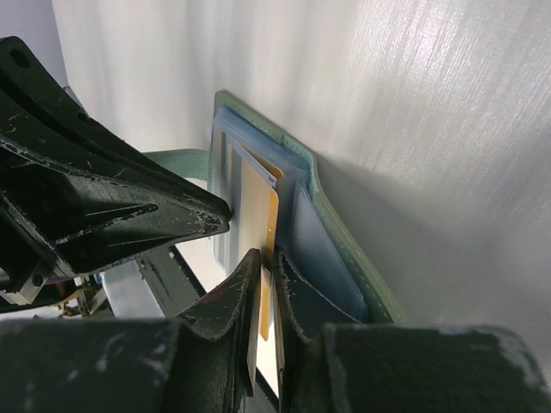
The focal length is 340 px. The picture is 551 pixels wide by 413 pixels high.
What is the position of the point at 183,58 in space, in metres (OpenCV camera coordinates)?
(-0.056, -0.093, 0.205)

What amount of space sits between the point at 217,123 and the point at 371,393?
6.29 inches

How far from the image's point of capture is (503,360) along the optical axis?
0.104 feet

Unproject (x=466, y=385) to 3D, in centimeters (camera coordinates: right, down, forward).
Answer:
(1.7, 1.6, 3.0)

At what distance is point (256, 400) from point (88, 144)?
8.21 inches

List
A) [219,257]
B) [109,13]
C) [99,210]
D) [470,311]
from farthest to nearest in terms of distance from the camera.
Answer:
[109,13] → [219,257] → [99,210] → [470,311]

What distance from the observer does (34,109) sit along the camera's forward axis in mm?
138

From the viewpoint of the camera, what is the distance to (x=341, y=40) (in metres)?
0.111

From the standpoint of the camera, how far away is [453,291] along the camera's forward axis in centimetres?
10.1

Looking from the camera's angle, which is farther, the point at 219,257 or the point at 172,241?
the point at 219,257

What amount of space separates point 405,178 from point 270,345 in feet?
0.485

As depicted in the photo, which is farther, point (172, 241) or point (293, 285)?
point (172, 241)

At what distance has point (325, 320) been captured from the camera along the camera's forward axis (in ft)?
0.248

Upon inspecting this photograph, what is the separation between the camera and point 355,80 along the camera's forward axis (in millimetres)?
110

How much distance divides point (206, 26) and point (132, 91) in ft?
0.525

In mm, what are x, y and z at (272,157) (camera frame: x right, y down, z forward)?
(-1, -22, 141)

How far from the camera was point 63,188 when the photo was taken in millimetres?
149

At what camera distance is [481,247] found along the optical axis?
9.1cm

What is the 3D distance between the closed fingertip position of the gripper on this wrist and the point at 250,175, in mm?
36

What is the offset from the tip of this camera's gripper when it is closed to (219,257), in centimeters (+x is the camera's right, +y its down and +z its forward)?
(-3.1, 1.0, 6.1)

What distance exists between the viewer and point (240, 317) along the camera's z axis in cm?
7.8

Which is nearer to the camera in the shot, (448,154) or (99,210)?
(448,154)

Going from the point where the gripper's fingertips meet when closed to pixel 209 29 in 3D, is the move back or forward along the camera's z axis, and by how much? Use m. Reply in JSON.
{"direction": "forward", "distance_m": 0.024}

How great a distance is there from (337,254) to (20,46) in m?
0.156

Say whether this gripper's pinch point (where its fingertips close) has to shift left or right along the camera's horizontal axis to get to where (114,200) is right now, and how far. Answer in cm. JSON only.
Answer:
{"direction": "left", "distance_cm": 7.0}

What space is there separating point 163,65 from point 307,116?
151mm

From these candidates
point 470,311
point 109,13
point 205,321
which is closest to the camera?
point 205,321
